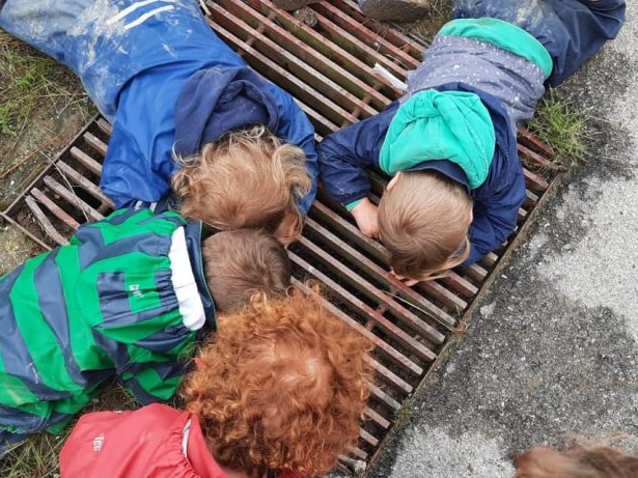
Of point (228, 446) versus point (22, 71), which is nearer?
point (228, 446)

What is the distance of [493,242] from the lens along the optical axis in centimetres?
249

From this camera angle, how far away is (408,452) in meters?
2.55

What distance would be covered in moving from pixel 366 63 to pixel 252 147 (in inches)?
33.3

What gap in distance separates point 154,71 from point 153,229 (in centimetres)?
65

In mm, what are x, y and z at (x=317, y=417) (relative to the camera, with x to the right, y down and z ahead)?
(-3, 440, 1798)

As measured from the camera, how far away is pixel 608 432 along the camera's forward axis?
2.55 metres

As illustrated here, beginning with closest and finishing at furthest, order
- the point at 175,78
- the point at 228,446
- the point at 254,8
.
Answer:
the point at 228,446 < the point at 175,78 < the point at 254,8

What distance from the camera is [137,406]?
2.56 meters

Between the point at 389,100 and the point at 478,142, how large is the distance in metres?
0.63

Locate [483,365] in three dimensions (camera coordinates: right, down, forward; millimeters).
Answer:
(590, 453, 2617)

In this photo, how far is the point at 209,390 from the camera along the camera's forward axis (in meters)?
1.87

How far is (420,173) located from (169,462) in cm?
110

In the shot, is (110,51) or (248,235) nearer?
(248,235)

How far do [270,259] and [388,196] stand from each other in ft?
1.41

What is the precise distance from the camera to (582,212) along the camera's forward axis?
107 inches

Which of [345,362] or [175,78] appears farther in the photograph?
[175,78]

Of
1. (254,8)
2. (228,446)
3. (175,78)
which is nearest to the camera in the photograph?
(228,446)

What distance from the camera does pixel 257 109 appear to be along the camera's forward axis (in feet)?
7.61

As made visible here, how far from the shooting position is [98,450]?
2.00 metres

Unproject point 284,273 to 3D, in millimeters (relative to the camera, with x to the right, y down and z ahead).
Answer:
(-101, 101, 2150)

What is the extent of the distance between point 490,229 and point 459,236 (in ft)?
0.99

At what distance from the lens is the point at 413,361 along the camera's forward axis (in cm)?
258
